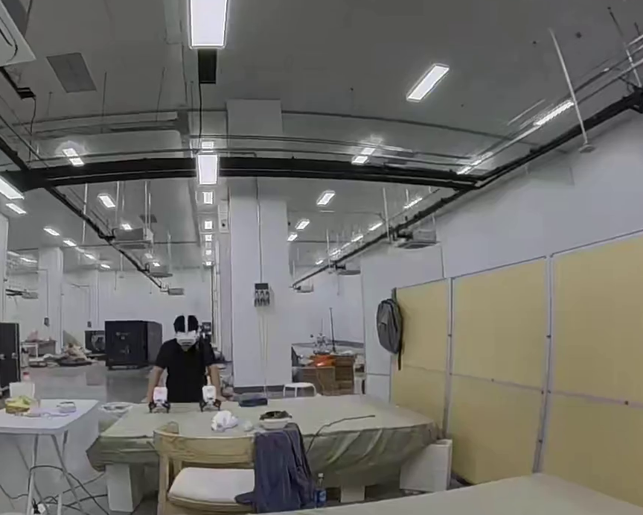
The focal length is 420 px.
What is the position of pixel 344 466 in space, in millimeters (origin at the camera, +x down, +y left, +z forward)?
(1169, -169, 2219)

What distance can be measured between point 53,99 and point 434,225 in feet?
30.492

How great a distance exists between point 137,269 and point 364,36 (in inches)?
251.82

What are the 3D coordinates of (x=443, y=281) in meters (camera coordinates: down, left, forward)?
(0.158, -0.901, 3.078)

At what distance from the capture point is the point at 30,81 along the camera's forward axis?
221.09 inches

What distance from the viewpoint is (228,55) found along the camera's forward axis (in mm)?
6184

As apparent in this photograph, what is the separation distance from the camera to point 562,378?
184.0 centimetres

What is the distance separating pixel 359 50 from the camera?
6281mm

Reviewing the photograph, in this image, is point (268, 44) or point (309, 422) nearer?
point (309, 422)

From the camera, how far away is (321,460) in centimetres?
218.7

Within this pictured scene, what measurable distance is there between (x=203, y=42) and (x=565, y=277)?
3090 mm

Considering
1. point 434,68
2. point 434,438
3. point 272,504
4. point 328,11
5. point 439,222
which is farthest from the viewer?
point 439,222

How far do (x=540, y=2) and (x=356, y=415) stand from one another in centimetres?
579.6

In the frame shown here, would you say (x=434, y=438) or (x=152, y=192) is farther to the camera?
(x=152, y=192)

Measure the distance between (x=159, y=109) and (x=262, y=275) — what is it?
3.690 m

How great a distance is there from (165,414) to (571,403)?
8.123 ft

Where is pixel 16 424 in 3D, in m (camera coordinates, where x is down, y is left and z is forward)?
(0.645, 1.196, 1.279)

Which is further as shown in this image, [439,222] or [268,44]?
[439,222]

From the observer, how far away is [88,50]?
5290 millimetres

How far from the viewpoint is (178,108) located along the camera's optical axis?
24.149 ft

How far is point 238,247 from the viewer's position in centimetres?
717.9

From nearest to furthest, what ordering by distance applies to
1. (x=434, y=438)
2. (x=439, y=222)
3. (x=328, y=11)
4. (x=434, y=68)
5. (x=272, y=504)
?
1. (x=272, y=504)
2. (x=434, y=438)
3. (x=328, y=11)
4. (x=434, y=68)
5. (x=439, y=222)

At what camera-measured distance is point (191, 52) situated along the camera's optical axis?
19.175ft
